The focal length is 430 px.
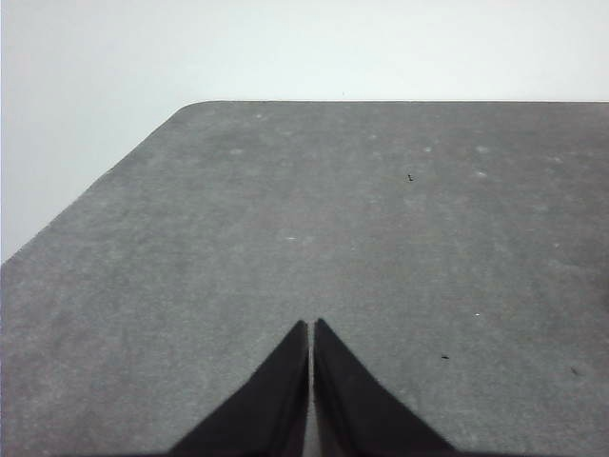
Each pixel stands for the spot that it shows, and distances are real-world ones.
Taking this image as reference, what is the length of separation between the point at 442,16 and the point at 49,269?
1.908 ft

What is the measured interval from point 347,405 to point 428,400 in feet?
0.580

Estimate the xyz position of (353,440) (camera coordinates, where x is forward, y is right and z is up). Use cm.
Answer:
(6.9, 0.7, -3.4)

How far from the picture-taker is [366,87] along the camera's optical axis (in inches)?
26.34

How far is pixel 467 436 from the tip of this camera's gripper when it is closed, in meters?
0.143

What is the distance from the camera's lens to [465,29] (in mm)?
621

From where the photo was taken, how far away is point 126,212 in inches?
16.06

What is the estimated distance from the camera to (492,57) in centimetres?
63.7

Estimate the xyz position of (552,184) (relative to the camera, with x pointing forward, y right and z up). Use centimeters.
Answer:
(44.0, 24.4, 4.5)

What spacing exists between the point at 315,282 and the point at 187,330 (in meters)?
0.095

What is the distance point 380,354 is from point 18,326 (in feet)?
0.777

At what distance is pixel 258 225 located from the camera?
0.386 meters

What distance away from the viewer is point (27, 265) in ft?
1.125

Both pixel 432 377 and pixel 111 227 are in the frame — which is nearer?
pixel 432 377

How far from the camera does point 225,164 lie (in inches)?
19.56

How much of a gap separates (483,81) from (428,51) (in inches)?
3.80

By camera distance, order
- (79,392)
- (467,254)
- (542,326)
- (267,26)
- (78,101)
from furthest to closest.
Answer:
1. (78,101)
2. (267,26)
3. (467,254)
4. (542,326)
5. (79,392)

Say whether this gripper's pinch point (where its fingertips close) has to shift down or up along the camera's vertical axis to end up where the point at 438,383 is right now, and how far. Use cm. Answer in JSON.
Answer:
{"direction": "down", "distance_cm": 5.7}

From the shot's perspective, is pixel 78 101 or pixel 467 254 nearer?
pixel 467 254

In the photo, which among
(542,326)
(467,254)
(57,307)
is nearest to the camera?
(542,326)

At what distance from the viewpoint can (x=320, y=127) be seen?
598 mm

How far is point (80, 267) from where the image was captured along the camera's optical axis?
0.339 metres

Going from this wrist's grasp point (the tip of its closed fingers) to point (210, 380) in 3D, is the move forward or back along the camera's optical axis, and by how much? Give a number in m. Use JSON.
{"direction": "forward", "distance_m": 0.125}

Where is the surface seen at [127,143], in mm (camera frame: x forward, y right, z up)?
(742, -316, 147)

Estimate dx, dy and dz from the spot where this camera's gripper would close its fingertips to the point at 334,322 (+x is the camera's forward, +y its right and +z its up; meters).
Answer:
(0.161, 0.014, -0.032)

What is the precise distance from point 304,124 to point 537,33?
14.03 inches

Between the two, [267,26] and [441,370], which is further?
[267,26]
